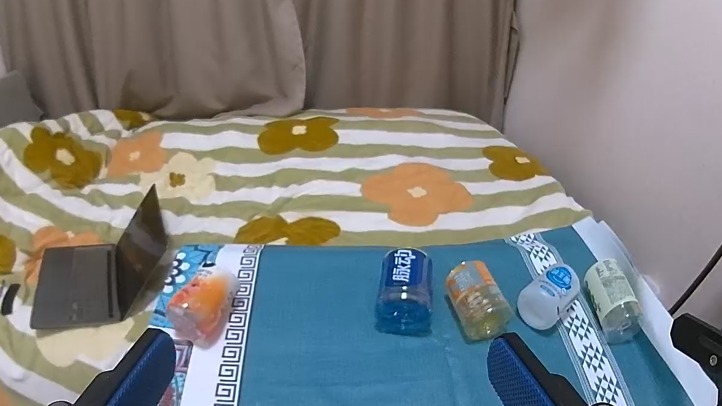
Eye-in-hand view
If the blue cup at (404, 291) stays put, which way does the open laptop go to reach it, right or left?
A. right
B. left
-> A
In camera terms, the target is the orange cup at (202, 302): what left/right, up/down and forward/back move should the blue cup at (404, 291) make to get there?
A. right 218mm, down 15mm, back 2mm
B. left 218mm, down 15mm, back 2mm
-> B
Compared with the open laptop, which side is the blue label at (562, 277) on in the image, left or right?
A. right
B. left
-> A
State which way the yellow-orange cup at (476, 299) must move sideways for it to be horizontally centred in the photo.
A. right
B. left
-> B
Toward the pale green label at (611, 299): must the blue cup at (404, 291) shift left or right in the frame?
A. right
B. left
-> A
